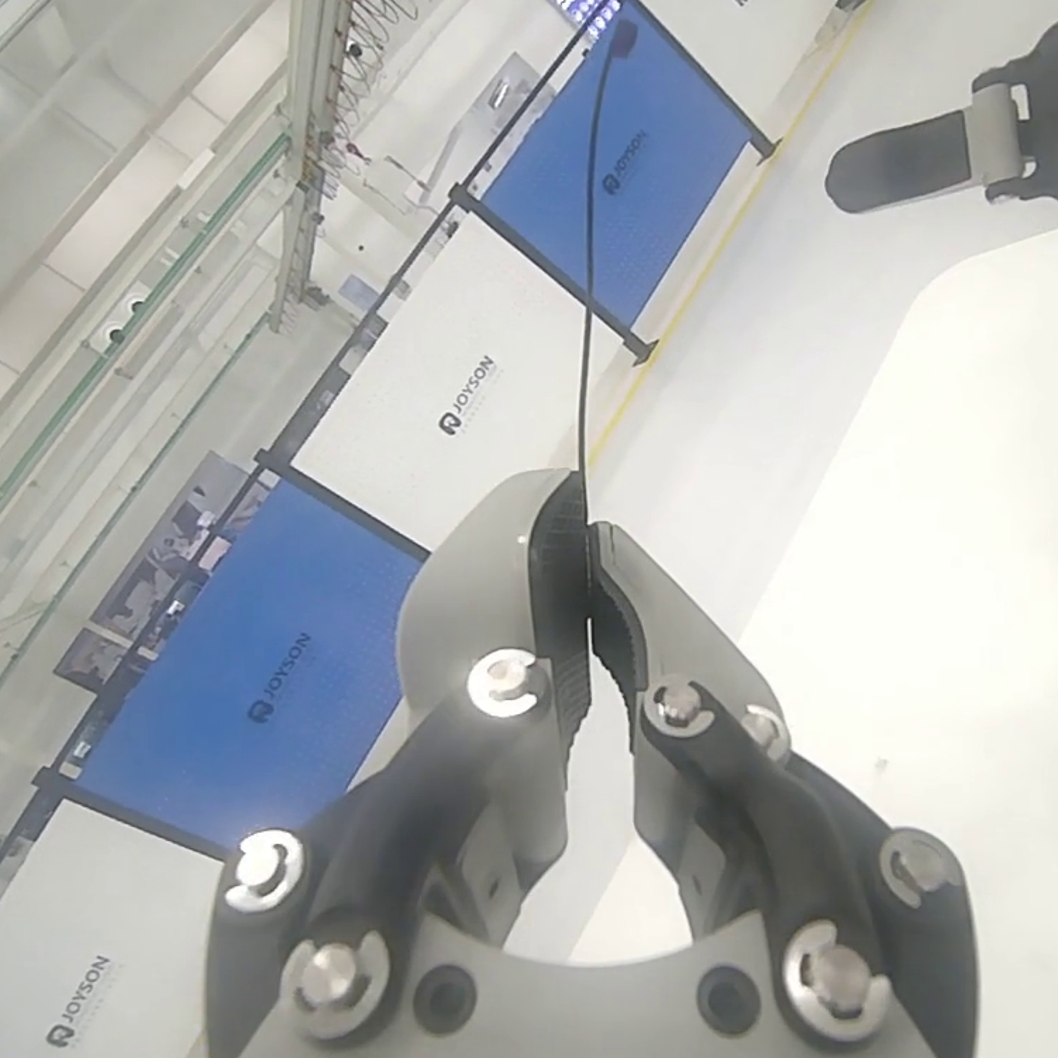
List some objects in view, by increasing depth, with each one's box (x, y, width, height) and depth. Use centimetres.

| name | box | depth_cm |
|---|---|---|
| blue partition panel | [79, 483, 341, 365] | 277.3 |
| white partition panel | [292, 217, 291, 331] | 311.3 |
| blue partition panel | [483, 3, 268, 320] | 336.0 |

